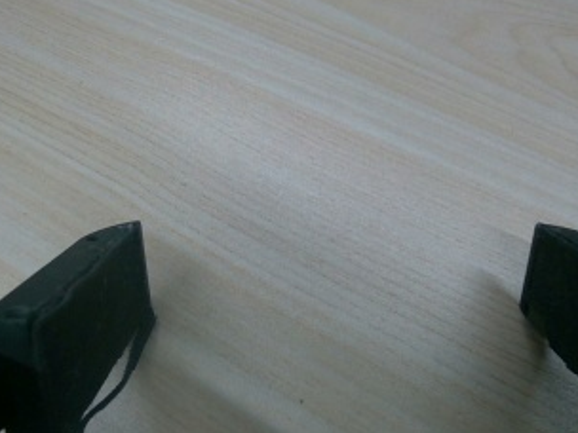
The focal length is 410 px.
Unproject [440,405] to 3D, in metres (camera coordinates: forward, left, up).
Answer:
(0.088, -0.033, -0.041)

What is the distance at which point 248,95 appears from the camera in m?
0.13

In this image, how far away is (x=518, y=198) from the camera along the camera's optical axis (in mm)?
111

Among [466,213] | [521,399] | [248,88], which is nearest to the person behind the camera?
[521,399]

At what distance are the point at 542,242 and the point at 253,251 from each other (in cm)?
6.4

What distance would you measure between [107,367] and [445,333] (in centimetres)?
7.1

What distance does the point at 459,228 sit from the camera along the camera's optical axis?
107mm

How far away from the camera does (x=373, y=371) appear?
0.09m

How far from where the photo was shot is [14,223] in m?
0.11

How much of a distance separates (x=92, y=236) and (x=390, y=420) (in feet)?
0.23

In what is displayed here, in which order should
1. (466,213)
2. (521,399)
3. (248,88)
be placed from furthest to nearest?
(248,88) > (466,213) > (521,399)

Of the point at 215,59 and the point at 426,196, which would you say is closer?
the point at 426,196

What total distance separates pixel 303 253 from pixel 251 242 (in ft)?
0.04

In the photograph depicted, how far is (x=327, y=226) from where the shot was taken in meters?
0.11

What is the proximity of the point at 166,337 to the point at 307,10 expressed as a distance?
0.392 feet

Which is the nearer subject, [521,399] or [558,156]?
[521,399]

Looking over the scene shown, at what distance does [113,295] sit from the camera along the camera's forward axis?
0.07 m

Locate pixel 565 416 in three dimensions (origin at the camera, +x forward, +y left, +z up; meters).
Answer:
(0.087, -0.059, -0.043)

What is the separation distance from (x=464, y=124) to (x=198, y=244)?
85 mm

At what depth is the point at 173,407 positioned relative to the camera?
8.9 centimetres

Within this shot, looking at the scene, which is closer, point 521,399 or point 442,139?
point 521,399

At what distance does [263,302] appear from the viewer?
9.9 centimetres

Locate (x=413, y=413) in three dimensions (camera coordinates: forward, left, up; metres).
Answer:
(0.088, -0.027, -0.042)
